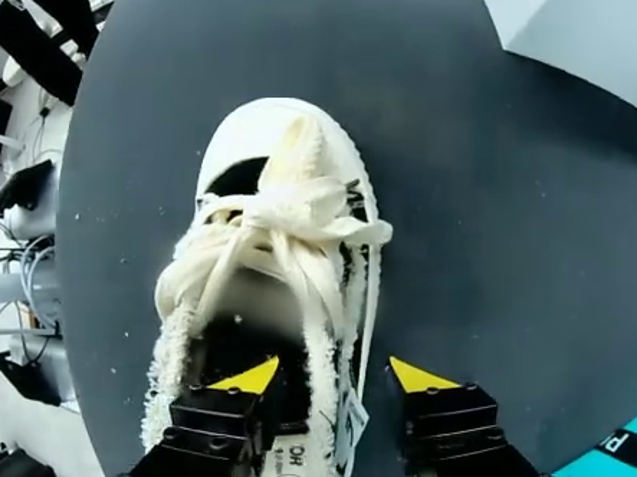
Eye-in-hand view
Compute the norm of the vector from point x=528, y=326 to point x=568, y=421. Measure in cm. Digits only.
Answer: 12.5
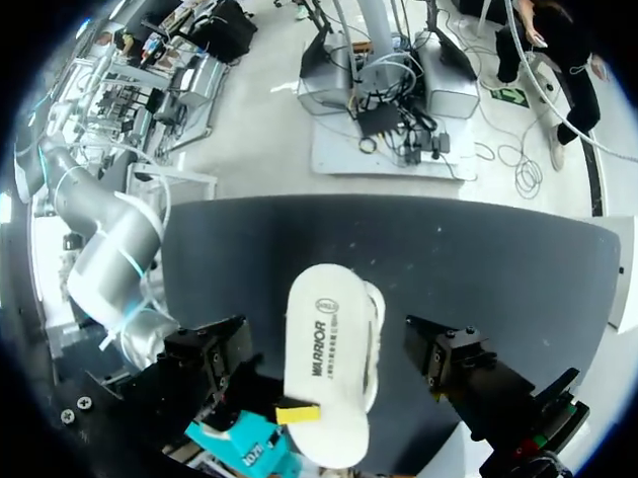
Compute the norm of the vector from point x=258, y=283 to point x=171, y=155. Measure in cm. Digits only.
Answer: 207.4
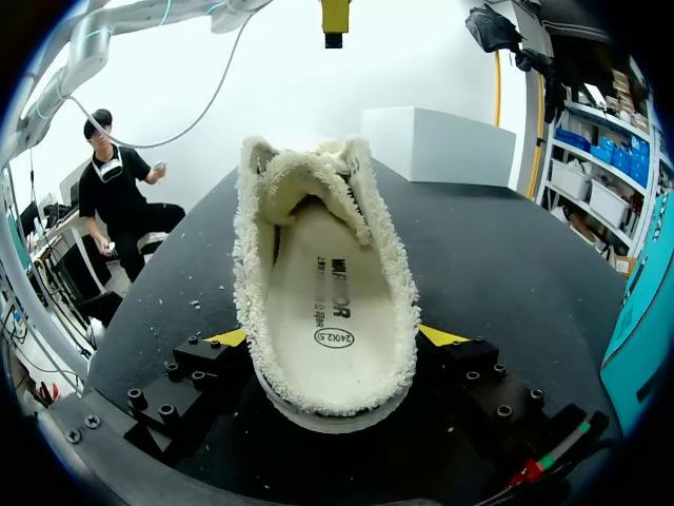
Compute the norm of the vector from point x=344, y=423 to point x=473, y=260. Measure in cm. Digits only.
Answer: 18.0
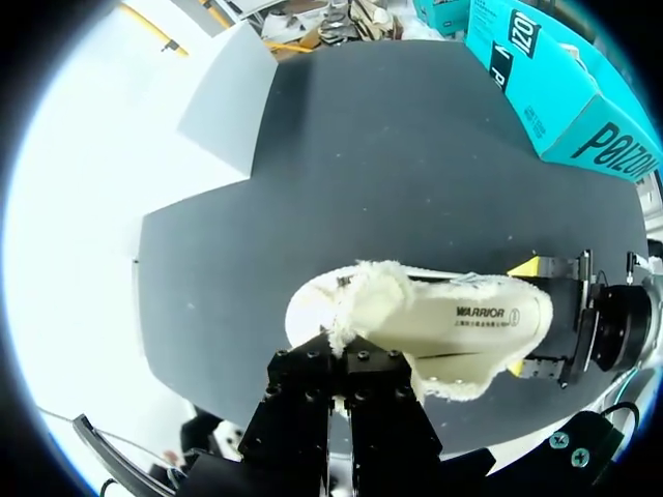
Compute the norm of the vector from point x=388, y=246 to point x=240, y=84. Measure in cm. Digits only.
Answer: 30.6
